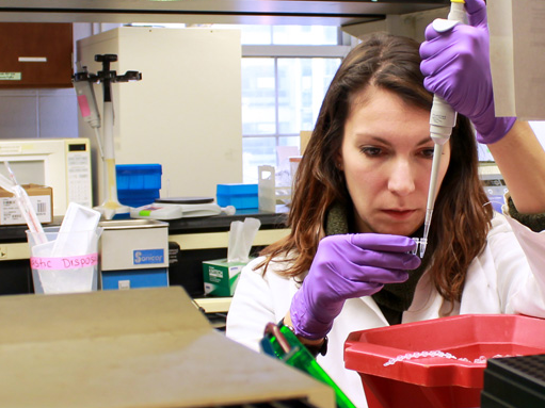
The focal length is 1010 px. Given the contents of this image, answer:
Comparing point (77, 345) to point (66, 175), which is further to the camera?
point (66, 175)

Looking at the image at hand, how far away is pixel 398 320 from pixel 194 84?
2.99 metres

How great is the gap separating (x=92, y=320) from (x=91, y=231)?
2197 mm

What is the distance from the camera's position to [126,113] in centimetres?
480

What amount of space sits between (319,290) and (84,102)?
225cm

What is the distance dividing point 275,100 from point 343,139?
4.65m

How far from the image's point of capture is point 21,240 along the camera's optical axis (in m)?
3.27

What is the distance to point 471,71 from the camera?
1343 millimetres

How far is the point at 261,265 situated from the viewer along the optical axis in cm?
217

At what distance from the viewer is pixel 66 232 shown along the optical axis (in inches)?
116

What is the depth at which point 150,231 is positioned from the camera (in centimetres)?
317

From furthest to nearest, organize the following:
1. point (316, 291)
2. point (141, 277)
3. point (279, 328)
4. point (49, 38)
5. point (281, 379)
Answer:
1. point (49, 38)
2. point (141, 277)
3. point (316, 291)
4. point (279, 328)
5. point (281, 379)

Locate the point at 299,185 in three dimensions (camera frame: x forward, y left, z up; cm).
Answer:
(220, -6, 4)

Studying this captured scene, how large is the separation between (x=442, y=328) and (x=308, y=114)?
559 cm

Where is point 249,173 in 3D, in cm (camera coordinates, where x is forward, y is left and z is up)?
(690, 15, 21)

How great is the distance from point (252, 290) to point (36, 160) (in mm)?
2417

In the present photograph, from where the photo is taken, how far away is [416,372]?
1.03 meters

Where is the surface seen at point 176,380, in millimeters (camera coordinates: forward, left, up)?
(654, 62, -115)

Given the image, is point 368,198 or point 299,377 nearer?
point 299,377

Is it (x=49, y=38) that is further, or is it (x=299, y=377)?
(x=49, y=38)

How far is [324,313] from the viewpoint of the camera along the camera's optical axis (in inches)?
72.9

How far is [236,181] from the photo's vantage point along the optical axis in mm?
4999

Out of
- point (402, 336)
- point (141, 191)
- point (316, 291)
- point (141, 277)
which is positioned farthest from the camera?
point (141, 191)
